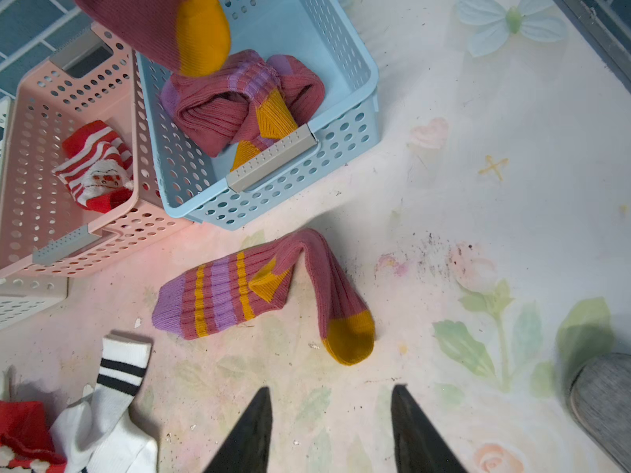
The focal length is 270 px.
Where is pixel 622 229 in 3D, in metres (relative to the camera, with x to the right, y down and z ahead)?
(0.242, -0.005, 0.201)

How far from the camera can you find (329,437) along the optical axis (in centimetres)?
22.9

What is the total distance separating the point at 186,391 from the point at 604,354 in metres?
0.36

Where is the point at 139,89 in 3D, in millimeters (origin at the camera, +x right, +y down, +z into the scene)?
(-207, -162, 325)

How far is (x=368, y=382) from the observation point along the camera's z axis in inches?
9.08

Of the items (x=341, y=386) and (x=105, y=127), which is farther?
(x=105, y=127)

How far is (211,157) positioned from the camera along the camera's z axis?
13.08 inches

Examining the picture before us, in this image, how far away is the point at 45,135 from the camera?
41.4cm

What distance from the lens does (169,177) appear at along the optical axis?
0.874ft

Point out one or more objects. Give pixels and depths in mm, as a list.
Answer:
- bundled mauve socks (228, 110): 309 mm

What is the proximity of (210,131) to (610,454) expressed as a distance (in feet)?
1.37

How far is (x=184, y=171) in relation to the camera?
297mm

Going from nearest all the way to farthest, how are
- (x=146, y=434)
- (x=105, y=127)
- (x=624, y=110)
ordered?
(x=624, y=110) → (x=146, y=434) → (x=105, y=127)

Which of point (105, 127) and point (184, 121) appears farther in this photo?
point (105, 127)

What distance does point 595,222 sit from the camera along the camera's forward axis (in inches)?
8.19

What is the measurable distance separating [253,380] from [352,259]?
15.2 centimetres

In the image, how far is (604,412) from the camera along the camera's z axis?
15.6 centimetres

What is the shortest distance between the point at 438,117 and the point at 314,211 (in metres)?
0.16
